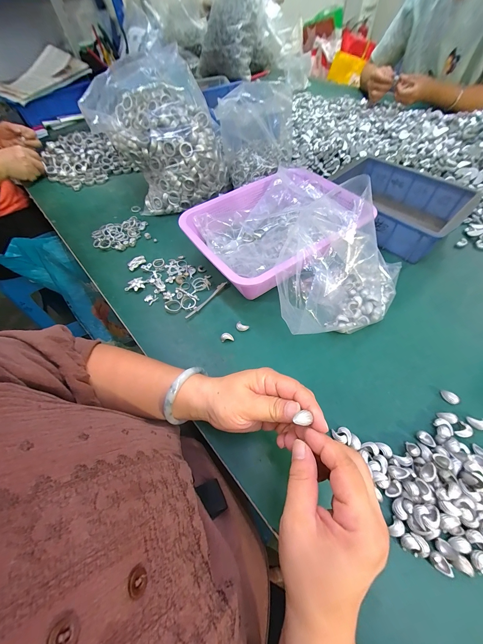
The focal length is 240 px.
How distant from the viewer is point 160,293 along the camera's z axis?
43.0 centimetres

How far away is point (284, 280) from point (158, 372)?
200mm

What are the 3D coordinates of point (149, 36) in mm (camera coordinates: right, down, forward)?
(-366, -1133, 953)

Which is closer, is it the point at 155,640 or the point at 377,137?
the point at 155,640

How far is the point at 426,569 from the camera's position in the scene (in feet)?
0.74

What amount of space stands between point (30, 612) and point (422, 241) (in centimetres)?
57.6

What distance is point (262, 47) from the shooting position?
1.07 metres

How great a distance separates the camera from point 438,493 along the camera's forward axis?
9.67 inches

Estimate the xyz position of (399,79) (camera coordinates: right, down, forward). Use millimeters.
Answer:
(480, -737, 728)

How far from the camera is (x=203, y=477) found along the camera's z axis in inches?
11.79

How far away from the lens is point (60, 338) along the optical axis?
0.26 m

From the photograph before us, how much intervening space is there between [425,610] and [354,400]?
18.6 centimetres

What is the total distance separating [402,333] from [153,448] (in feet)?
1.21

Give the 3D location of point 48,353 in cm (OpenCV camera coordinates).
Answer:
(-19.2, 3.1, 23.9)

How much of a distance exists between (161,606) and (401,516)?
0.780ft

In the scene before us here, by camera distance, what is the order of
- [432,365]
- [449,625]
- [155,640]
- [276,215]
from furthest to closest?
[276,215]
[432,365]
[449,625]
[155,640]

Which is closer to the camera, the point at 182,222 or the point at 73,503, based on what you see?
the point at 73,503

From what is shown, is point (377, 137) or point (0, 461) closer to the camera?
point (0, 461)

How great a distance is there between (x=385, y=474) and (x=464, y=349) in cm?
22.7

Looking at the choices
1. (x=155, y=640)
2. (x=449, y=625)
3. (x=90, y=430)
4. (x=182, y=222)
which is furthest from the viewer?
(x=182, y=222)

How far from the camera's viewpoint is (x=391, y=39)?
2.724 feet

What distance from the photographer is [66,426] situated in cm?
17.7

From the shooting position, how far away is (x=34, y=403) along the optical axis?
0.583 feet
